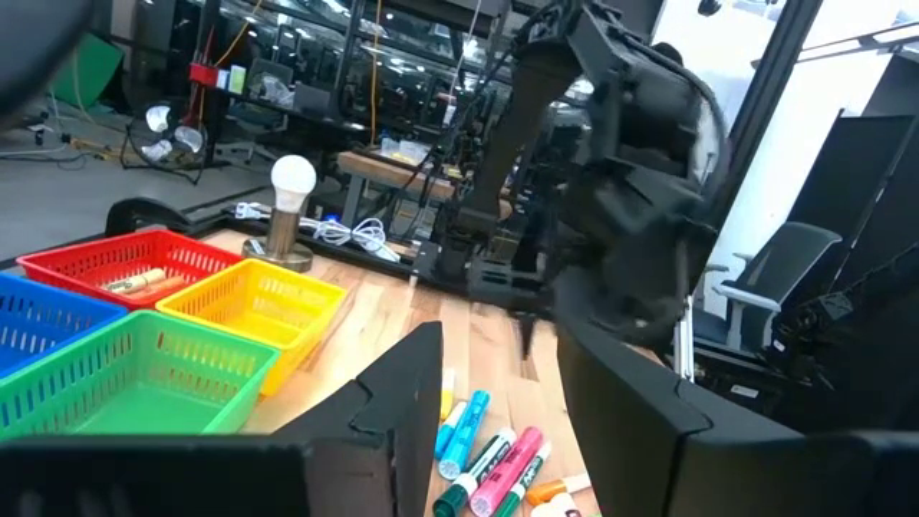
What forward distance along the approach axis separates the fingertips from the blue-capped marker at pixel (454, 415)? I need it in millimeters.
260 mm
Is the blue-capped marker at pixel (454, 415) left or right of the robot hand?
left
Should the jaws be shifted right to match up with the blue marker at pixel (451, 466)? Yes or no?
no
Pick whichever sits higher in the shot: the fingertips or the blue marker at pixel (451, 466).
the fingertips
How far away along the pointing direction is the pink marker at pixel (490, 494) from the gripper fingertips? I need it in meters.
0.165 m
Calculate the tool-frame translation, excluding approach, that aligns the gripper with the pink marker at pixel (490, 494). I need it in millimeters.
9 mm to the right, then 221 mm down
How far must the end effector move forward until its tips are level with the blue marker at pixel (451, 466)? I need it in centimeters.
18.4 cm
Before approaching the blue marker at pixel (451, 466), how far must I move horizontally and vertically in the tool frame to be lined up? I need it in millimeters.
20 mm to the left, then 212 mm down
